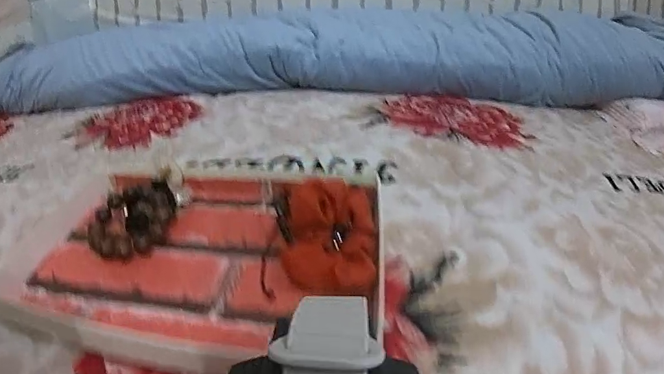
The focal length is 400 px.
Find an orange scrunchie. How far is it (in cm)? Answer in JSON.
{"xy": [321, 209], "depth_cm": 31.0}
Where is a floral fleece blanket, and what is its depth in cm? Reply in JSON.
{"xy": [573, 276], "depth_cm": 30.6}
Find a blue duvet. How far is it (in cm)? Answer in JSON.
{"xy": [522, 56], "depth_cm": 69.5}
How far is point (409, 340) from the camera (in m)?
0.274
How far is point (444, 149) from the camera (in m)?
0.516
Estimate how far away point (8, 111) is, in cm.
82.7
